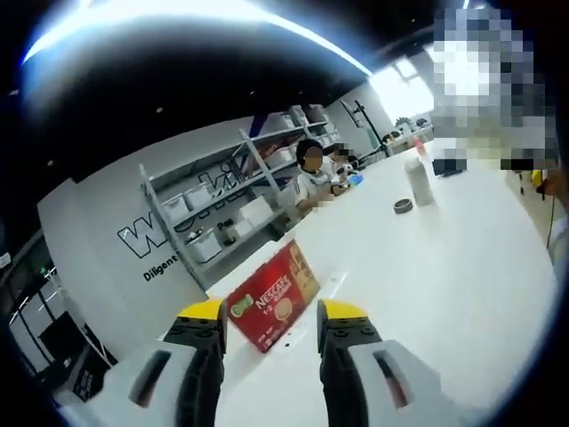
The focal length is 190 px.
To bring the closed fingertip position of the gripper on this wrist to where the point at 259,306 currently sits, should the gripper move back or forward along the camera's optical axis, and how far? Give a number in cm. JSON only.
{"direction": "forward", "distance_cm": 24.4}

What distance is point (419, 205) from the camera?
1.774 feet

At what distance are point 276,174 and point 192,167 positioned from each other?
1.69 metres

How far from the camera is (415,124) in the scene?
2.65 m

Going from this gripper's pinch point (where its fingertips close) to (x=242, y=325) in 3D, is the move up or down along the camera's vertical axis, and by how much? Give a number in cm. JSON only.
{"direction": "down", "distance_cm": 17.4}

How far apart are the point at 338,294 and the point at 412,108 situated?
588.4 cm

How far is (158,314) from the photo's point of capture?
1821mm

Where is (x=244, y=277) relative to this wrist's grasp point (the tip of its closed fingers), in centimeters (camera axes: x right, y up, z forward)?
(-7.1, -8.2, 25.7)

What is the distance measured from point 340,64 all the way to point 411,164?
411.0 centimetres

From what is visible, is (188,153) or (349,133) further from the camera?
(349,133)

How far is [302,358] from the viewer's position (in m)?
0.29

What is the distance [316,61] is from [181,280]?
13.996 ft

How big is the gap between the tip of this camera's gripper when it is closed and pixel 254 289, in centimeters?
27.2

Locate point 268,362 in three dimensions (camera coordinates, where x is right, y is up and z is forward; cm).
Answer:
(-2.1, -31.5, 31.4)

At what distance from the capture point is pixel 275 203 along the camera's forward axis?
3.18 m

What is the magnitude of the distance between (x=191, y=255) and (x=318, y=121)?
438.4 centimetres

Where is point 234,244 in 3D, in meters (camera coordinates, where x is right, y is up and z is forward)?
(-0.488, -0.311, 2.019)

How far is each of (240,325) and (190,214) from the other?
1.75 meters

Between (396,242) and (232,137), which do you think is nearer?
(396,242)

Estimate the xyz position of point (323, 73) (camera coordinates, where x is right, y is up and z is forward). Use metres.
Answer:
(0.964, 3.077, 3.111)

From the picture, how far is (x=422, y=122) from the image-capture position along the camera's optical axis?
2.52m

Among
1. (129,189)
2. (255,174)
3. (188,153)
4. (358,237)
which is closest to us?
(358,237)

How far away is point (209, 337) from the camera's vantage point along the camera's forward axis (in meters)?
0.07

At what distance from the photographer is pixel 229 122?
10.456ft

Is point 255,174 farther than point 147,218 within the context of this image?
Yes

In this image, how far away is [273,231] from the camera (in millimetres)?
3107

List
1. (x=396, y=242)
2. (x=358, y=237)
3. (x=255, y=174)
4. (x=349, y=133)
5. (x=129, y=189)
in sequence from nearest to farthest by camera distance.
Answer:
1. (x=396, y=242)
2. (x=358, y=237)
3. (x=129, y=189)
4. (x=255, y=174)
5. (x=349, y=133)
